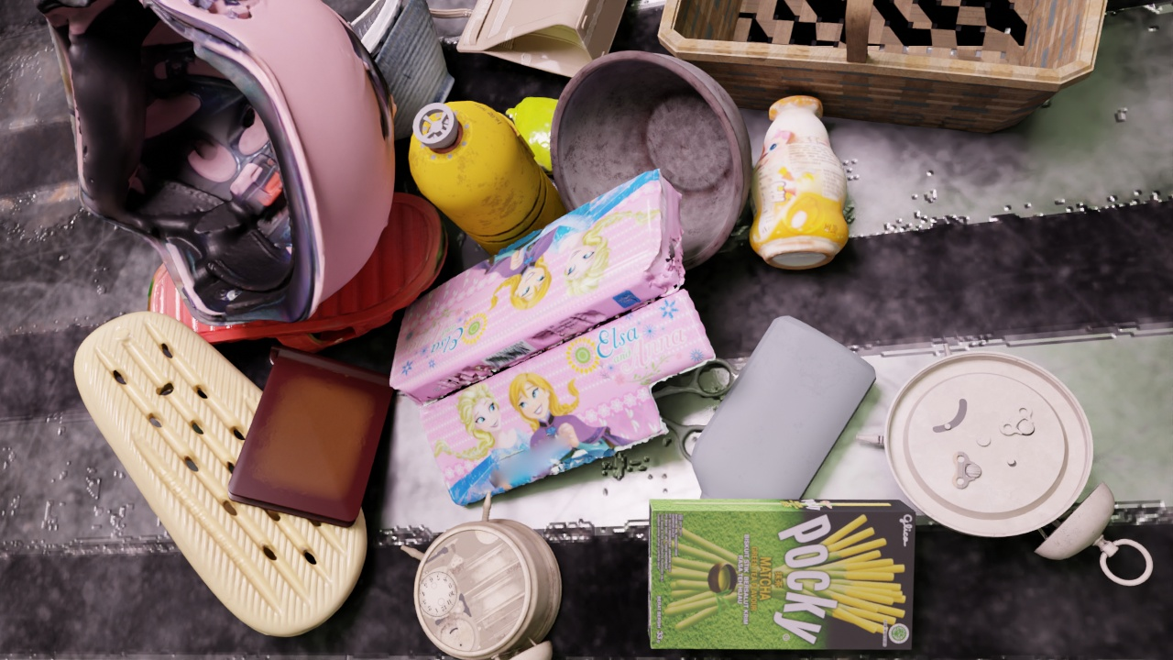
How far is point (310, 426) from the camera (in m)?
0.581
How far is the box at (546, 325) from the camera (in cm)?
53.6
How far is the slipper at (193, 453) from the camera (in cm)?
60.4
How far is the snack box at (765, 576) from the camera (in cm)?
48.5
